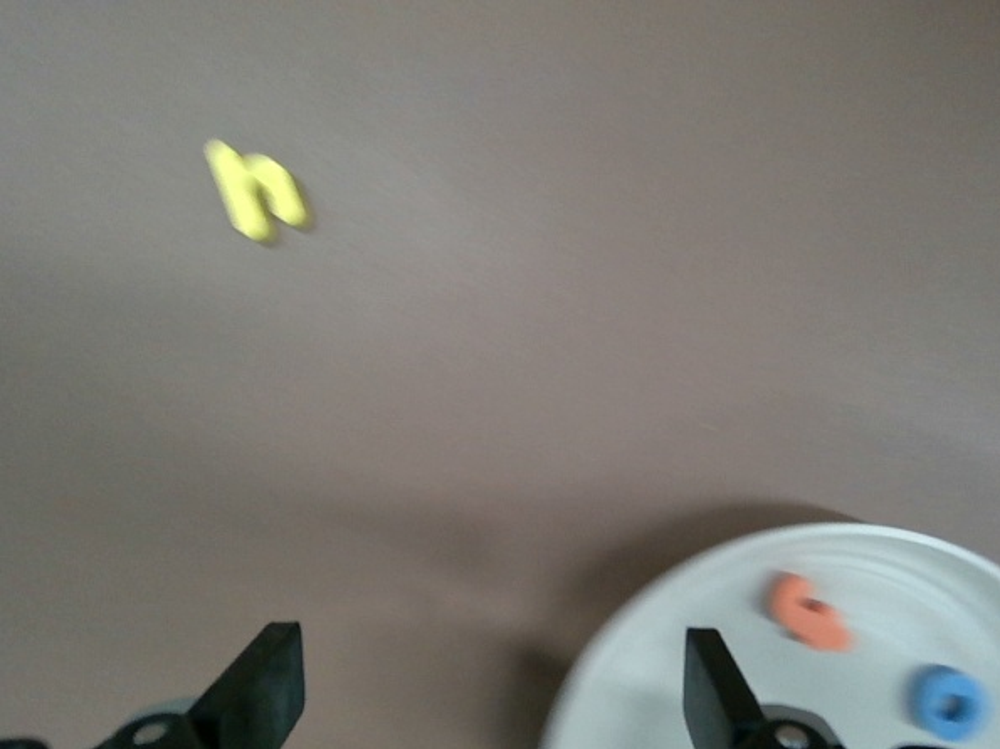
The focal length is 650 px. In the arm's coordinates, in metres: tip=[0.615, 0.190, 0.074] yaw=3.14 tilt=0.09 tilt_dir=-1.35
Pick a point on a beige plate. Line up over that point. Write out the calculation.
Beige plate: pixel (942, 580)
Spot straight below the gripper: (515, 561)
Offset right in the picture ≈ 0.149 m
Offset up in the picture ≈ -0.006 m
Picture right, in the arm's axes = (cos(yaw), sin(yaw)) = (cos(3.14), sin(3.14)) = (-1.000, 0.002)
Picture up, in the arm's axes = (-sin(yaw), cos(yaw)) = (-0.002, -1.000)
Move = offset right · picture right + offset up · picture up = 0.149 · (-1.000, 0.002) + (-0.006) · (-0.002, -1.000) = (-0.149, 0.006) m
Target = tip + move = (0.615, 0.190) + (-0.149, 0.006) = (0.466, 0.196) m
Distance to move = √((-0.149)² + 0.006²) = 0.149 m
Lined up already (within 0.02 m)? 0.149 ≥ 0.02, so no
